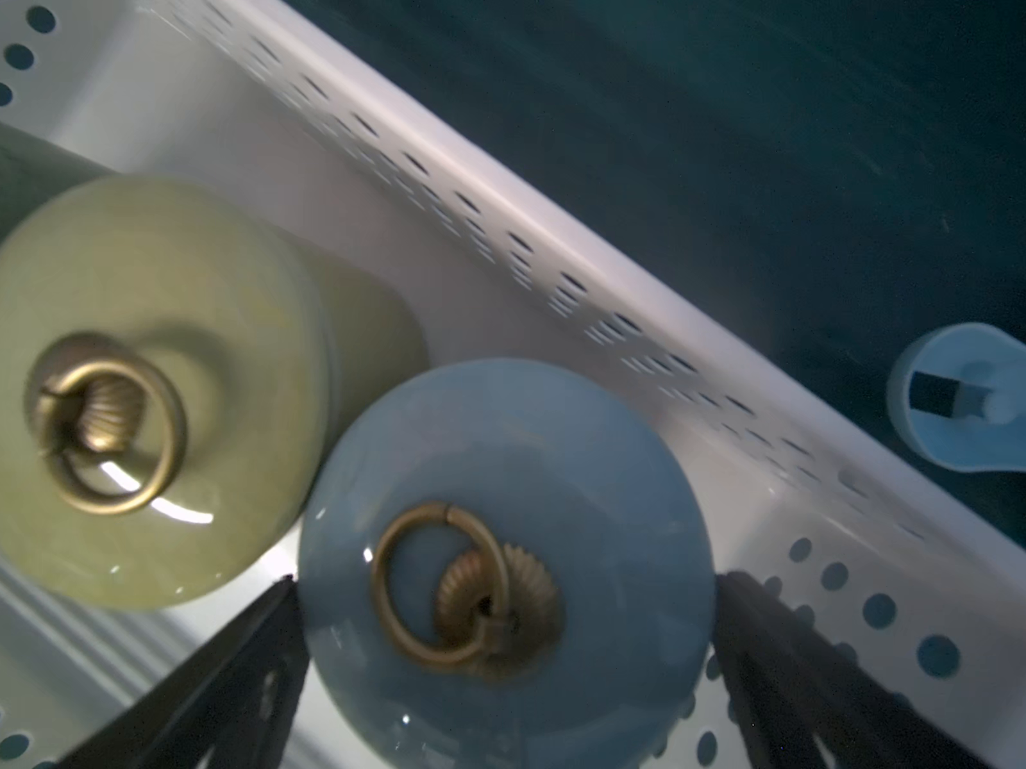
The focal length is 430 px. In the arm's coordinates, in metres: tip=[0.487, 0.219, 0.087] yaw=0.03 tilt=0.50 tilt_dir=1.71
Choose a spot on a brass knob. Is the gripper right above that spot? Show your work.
Brass knob: at (95, 382)
Going straight down, the gripper lands at: (505, 614)
Offset right in the image ~ -0.068 m
Offset up in the image ~ 0.047 m
Image right, in the arm's axes = (cos(yaw), sin(yaw)) = (cos(0.03), sin(0.03)) = (1.000, 0.030)
Image up, in the arm's axes = (-sin(yaw), cos(yaw)) = (-0.030, 1.000)
Move = offset right * image right + offset up * image up = -0.068 * (1.000, 0.030) + 0.047 * (-0.030, 1.000) = (-0.069, 0.045) m
Target = tip + move = (0.487, 0.219) + (-0.069, 0.045) = (0.418, 0.264) m
Length of the move = sqrt((-0.069)**2 + 0.045**2) = 0.082 m
Lined up (within 0.02 m)? 0.082 >= 0.02, so no
